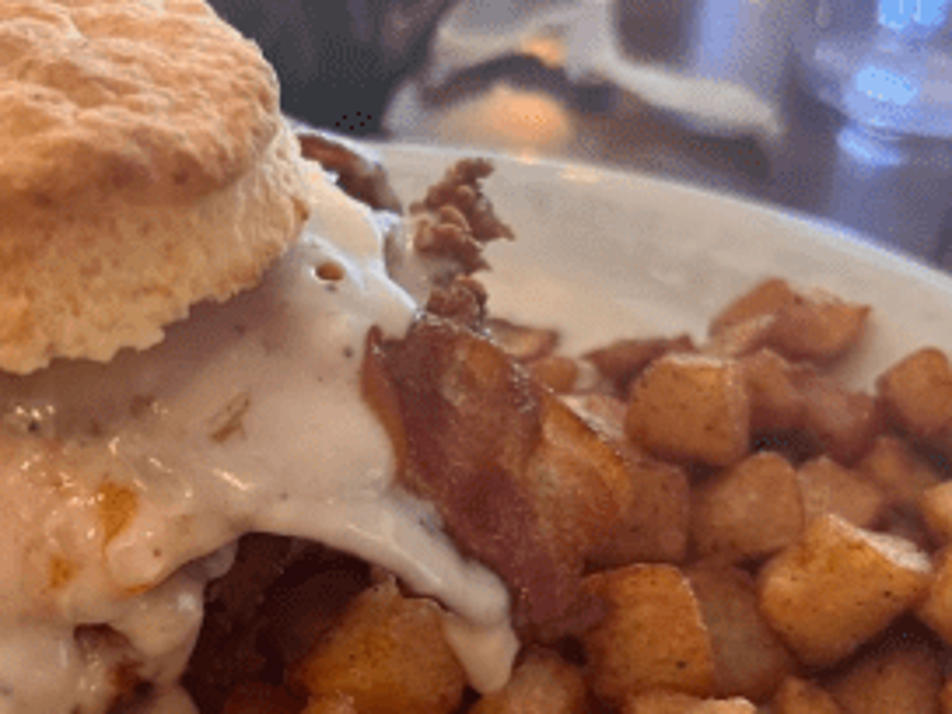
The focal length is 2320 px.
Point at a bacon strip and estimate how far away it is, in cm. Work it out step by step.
Position in the image: (498, 467)
Opposite edges: (407, 334), (593, 614)
Apparent size = √((593 - 407)² + (614 - 334)²) = 336 px
Actual size ≈ 4.1 cm
Depth = focal length · actual size / apparent size = 2320 · 4.1 / 336 = 28.3 cm
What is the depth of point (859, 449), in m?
0.330
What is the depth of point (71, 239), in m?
0.246
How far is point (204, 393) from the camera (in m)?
0.267
